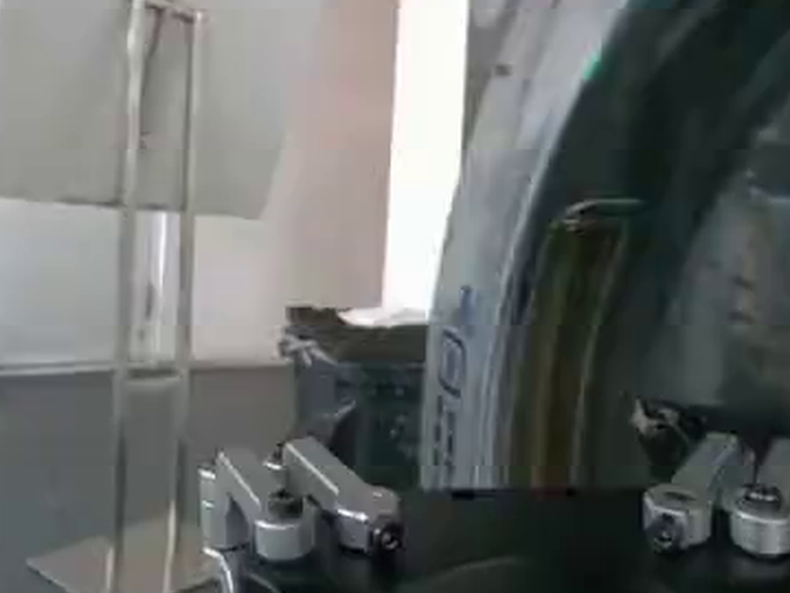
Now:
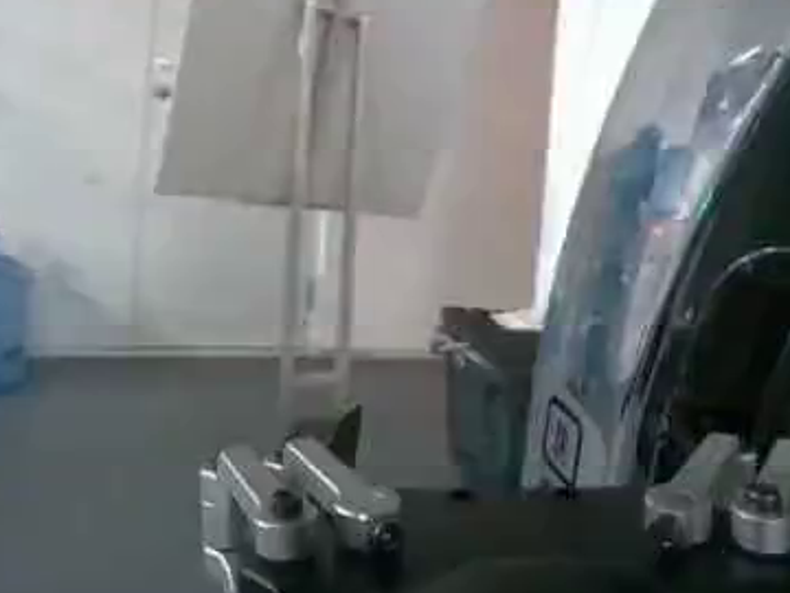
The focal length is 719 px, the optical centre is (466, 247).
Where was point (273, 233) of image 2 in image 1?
[103, 237]
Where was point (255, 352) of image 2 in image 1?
[86, 367]
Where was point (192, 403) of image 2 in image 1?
[14, 424]
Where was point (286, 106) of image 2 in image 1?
[114, 103]
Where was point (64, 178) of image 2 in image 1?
out of view
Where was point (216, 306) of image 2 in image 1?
[40, 320]
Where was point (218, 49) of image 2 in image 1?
[36, 41]
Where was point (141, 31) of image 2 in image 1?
out of view
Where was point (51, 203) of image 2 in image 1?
out of view
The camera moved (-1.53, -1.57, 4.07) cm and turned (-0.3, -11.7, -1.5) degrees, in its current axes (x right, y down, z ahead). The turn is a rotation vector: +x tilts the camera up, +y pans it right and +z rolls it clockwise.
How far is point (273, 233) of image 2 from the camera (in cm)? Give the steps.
Same point in image 1: (103, 237)
Lens distortion: small
Without the rotation = (103, 237) rotated by (0.3, 11.7, 1.5) degrees = (273, 227)
Shift in y = 227 − 233 = -6 px, too small to triangulate
Estimated depth ≈ 303.3 cm
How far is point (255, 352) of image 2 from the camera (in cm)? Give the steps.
Same point in image 1: (86, 367)
Lens distortion: small
Without the rotation = (86, 367) rotated by (0.3, 11.7, 1.5) degrees = (255, 346)
Shift in y = 346 − 352 = -6 px, too small to triangulate
Estimated depth ≈ 301.2 cm
